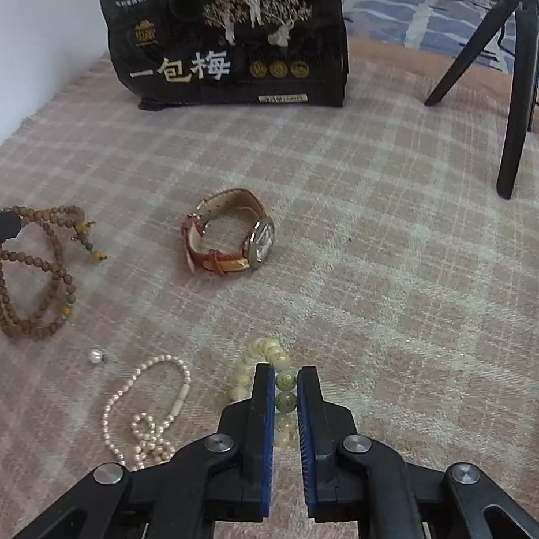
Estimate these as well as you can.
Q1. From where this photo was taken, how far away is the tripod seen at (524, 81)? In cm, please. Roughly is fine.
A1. Around 19 centimeters.

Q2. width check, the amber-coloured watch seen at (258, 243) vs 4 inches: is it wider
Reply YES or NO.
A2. NO

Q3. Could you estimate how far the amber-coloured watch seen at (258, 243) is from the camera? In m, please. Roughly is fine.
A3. 0.21 meters.

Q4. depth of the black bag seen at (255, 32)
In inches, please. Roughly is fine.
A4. The black bag seen at (255, 32) sits about 10 inches away.

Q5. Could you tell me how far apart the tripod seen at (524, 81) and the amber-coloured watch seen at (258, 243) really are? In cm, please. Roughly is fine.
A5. Straight line: 23 centimeters.

